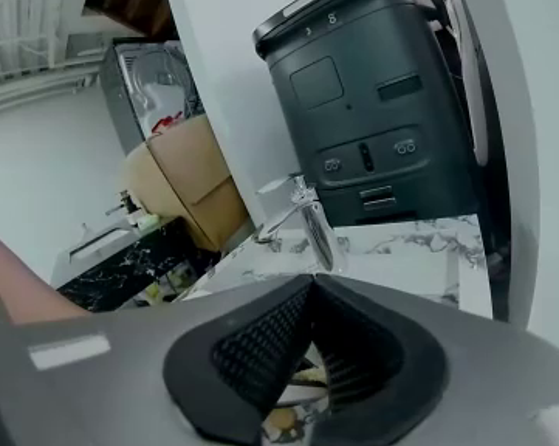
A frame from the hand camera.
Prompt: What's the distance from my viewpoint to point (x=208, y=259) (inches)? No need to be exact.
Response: 39 in

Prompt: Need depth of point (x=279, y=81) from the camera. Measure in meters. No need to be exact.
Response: 0.66 m

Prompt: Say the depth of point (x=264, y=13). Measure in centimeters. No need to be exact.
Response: 87 cm

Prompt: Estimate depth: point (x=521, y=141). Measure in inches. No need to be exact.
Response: 9 in

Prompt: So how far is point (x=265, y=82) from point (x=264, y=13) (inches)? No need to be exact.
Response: 17 in

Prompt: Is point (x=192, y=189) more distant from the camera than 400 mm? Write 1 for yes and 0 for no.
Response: 1

